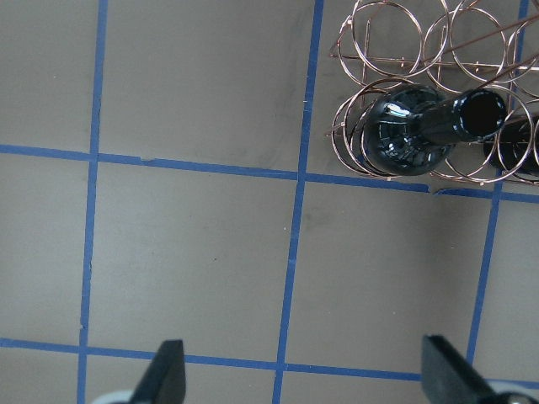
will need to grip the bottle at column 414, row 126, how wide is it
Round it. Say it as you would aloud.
Six centimetres.

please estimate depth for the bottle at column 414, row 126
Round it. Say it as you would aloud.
Twenty-seven centimetres.

